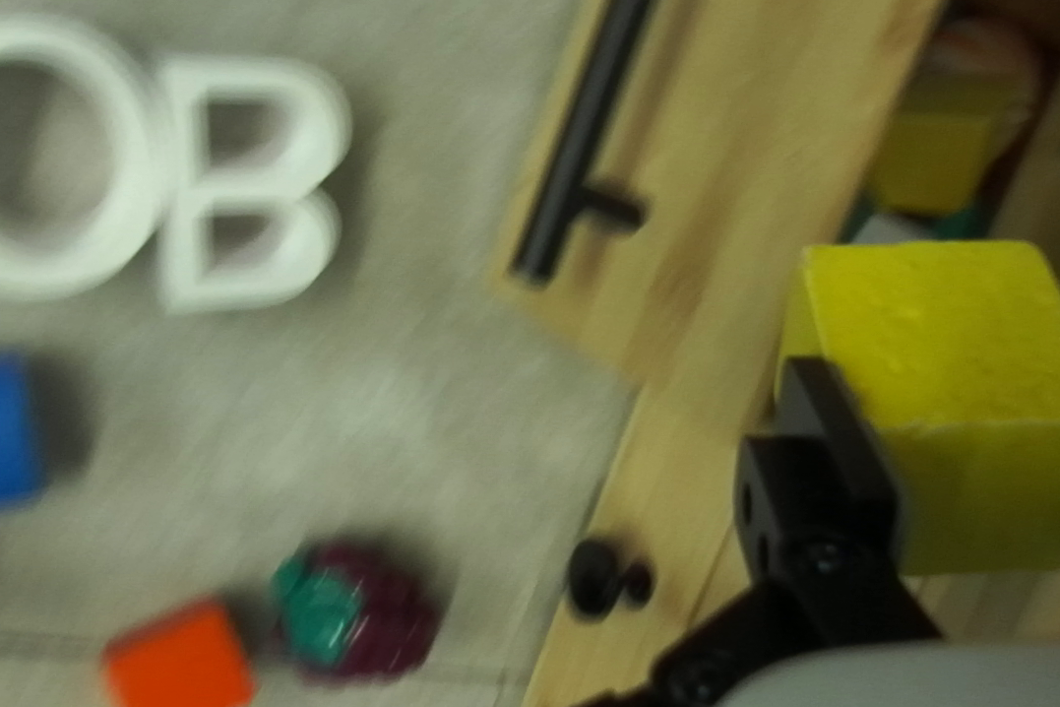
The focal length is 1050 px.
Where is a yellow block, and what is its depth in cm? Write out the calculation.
Location: (940, 324)
Endpoints: (940, 242), (954, 572)
Size in the image = sqrt((954 - 940)^2 + (572 - 242)^2) = 330 px
Real size ≈ 5.4 cm
Distance from the camera = focal length * real size / size in the image = 1050 * 5.4 / 330 = 17.2 cm
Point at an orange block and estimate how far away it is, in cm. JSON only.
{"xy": [179, 678], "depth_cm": 33.7}
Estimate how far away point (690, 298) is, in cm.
26.6
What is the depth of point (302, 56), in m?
0.321
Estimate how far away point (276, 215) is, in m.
0.309
